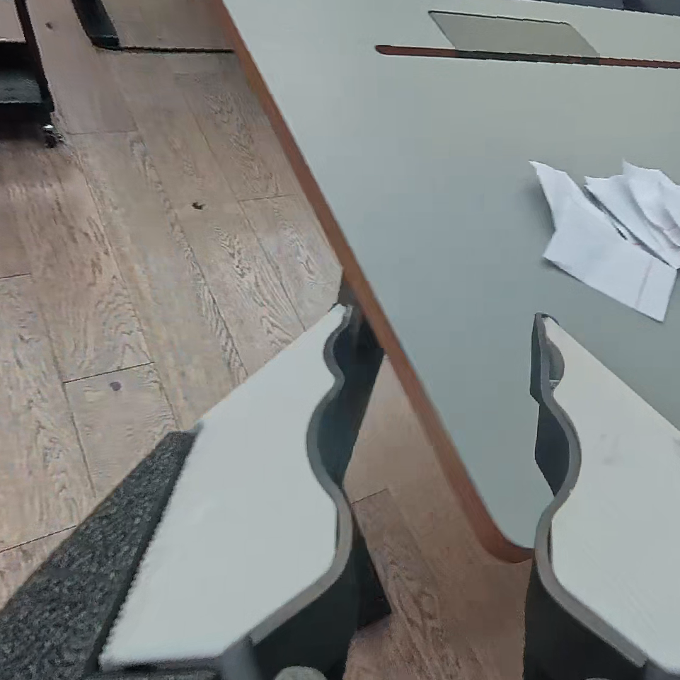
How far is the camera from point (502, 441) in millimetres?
386

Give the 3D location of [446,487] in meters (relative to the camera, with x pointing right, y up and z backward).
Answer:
(0.239, -0.317, -1.170)

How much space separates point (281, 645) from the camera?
0.218 feet

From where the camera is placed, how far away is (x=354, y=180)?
0.539 metres

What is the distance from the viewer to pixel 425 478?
46.48 inches

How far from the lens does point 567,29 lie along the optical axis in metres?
0.850

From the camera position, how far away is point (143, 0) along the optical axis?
219.6 cm

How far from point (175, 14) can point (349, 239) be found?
205.0cm

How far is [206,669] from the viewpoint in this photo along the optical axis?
63mm

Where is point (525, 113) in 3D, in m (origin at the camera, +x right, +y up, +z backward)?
(0.231, 0.270, -0.674)

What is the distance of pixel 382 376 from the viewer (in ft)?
4.375

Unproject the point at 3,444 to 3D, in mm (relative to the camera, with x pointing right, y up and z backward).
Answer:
(-575, -194, -1137)

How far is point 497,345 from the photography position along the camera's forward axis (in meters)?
0.441
